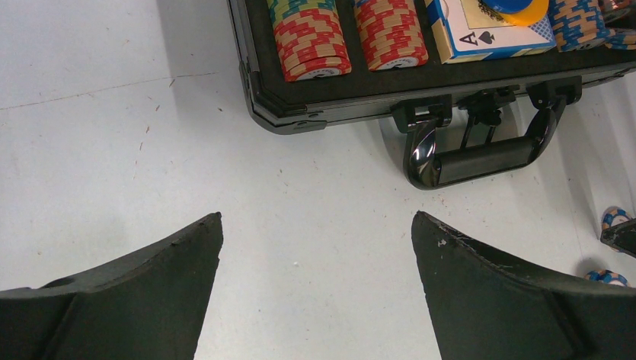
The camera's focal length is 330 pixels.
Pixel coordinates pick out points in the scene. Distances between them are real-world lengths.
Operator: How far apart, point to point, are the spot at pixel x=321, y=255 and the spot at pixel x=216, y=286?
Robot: The segment joining the spot at pixel x=321, y=255 and the spot at pixel x=216, y=286 has a length of 0.070 meters.
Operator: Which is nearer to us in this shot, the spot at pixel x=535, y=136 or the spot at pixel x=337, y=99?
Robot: Measured from the camera, the closer of the spot at pixel x=535, y=136 and the spot at pixel x=337, y=99 is the spot at pixel x=337, y=99.
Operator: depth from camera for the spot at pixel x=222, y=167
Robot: Along the camera's viewing axis, the spot at pixel x=222, y=167 is 0.215 meters out.
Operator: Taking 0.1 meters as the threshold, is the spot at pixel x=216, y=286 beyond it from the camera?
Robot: yes
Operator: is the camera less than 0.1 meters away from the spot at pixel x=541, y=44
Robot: no
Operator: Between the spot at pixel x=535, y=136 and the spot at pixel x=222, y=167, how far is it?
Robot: The direct distance between the spot at pixel x=222, y=167 and the spot at pixel x=535, y=136 works out to 0.241 meters.
